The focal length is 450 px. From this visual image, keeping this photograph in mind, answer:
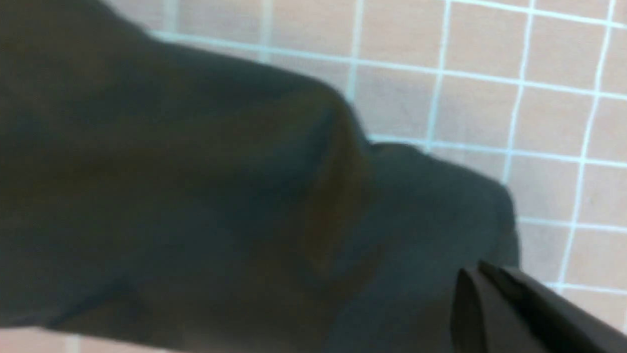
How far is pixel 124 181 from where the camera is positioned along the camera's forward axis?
0.234m

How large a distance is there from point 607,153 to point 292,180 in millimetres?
185

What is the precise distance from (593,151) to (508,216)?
0.205 ft

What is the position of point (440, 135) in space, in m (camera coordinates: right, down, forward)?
(0.070, -0.022, 0.251)

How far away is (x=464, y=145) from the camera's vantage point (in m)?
0.253

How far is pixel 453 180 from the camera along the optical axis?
0.830 feet

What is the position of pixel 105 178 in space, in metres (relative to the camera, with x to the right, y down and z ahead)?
(-0.105, 0.001, 0.233)

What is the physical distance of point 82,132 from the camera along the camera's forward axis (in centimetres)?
22.8

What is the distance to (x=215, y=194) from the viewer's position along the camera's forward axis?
0.790 ft

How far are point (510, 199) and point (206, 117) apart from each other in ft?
0.573

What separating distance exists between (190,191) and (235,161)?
28 mm

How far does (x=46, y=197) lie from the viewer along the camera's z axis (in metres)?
0.231

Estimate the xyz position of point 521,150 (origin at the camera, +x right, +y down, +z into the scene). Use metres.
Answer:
(0.118, -0.015, 0.257)

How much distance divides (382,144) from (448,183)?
0.043 meters

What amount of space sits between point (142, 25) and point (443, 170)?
17.2cm

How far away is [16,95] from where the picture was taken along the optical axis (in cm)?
22.2

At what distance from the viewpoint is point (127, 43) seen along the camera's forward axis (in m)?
0.223

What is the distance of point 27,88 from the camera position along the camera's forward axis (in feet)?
0.728
